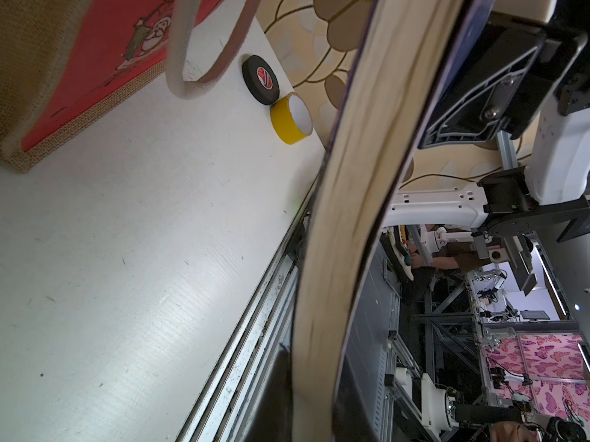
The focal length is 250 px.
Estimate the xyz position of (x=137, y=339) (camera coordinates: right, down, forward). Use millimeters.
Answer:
(-162, 116, 273)

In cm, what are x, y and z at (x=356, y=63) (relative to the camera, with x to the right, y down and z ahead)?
(1.2, -2.9, 4.8)

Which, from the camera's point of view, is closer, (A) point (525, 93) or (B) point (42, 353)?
(A) point (525, 93)

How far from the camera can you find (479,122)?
0.18 meters

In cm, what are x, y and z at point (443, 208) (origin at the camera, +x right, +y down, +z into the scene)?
(24.8, -1.9, 40.1)

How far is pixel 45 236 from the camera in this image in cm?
23.9

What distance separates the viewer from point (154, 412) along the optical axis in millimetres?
270

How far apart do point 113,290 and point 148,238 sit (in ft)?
0.20

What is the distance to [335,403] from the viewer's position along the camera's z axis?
64 mm

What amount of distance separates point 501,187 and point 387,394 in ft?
1.89

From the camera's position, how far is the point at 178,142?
0.36 meters

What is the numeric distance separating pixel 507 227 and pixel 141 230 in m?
0.52

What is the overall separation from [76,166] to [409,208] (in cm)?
44.7

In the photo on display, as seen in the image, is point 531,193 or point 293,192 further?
point 293,192

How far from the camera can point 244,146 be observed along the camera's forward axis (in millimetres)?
456

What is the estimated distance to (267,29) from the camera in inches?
25.15

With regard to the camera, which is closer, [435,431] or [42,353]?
[42,353]

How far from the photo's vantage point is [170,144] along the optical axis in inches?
13.74

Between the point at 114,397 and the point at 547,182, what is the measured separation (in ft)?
1.76

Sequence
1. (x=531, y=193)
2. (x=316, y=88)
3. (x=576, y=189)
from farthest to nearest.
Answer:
1. (x=316, y=88)
2. (x=531, y=193)
3. (x=576, y=189)

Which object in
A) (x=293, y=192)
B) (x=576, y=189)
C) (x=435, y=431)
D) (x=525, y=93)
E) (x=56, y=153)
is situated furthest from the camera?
(x=435, y=431)

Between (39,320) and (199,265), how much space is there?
148 mm

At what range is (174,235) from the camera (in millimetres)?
327
